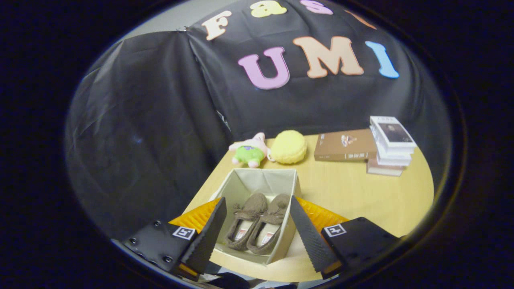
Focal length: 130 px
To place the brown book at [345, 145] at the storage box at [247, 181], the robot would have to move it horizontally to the left in the image.
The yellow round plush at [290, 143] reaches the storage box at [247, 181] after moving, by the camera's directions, 0.165 meters left, 0.143 meters down and 0.125 meters back.
